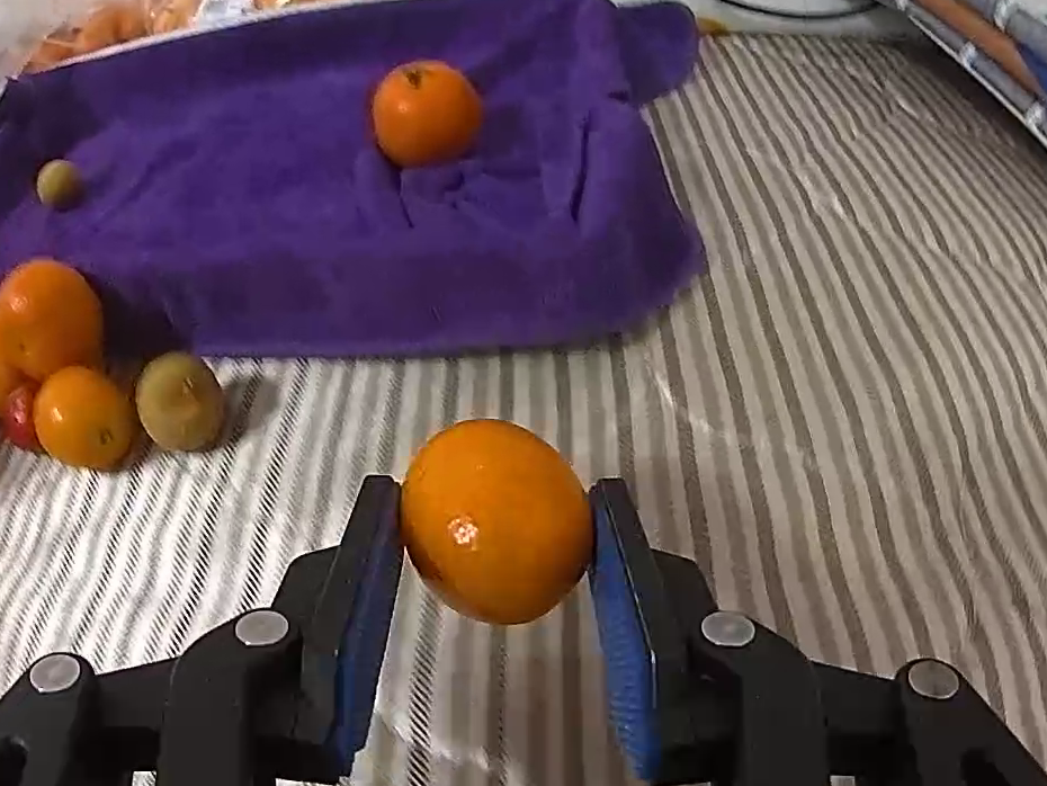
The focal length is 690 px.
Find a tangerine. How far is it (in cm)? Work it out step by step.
Pixel: (427, 113)
Opposite edges: (373, 126), (481, 99)
Size in pixels = √((481 - 373)² + (126 - 99)²) = 111 px
Physical size ≈ 4.2 cm
Distance = focal length · physical size / size in pixels = 690 · 4.2 / 111 = 26.1 cm
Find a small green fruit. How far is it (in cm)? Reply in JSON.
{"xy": [57, 182], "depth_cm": 28.7}
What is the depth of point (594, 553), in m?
0.104
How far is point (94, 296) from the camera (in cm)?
19.6
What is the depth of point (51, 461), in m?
0.193
